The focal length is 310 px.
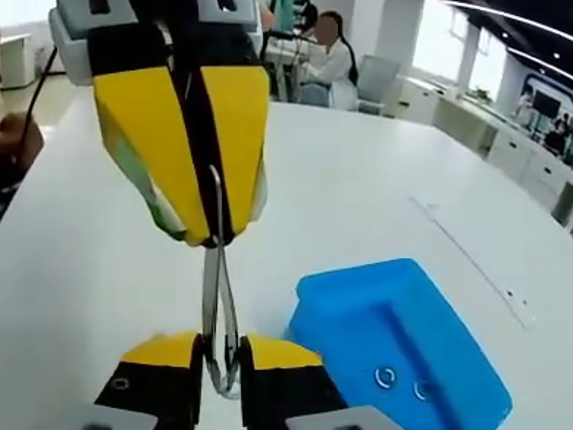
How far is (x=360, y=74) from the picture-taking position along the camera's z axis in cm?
212.3

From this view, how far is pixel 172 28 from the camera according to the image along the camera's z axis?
9.2 centimetres

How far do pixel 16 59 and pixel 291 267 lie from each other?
14.048 ft

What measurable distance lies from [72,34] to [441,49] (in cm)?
600.3

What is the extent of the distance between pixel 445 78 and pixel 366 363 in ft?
19.398

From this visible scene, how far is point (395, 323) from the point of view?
261mm

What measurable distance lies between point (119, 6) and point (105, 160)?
1.157ft

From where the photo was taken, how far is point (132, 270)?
23.8cm

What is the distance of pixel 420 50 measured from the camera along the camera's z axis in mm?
4368

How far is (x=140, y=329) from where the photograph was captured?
198mm

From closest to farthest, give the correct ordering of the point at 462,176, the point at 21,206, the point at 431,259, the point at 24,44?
the point at 21,206 < the point at 431,259 < the point at 462,176 < the point at 24,44

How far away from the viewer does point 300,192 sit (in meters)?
0.417

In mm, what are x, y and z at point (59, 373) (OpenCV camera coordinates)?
(-141, 110, 144)

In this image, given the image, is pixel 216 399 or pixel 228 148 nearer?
pixel 228 148

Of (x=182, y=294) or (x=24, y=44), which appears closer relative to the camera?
(x=182, y=294)

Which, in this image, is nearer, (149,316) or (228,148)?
(228,148)

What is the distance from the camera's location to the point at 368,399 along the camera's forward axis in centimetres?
19.5

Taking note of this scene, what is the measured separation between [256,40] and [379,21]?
4.452 m

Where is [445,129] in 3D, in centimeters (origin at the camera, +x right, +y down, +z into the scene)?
(170.9, -83.7, 287.2)

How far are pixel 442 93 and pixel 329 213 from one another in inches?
125.70

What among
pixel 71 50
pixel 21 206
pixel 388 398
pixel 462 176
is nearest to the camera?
pixel 71 50

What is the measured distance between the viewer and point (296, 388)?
75mm

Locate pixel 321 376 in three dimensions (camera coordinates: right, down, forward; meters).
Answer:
(0.012, 0.046, 0.081)
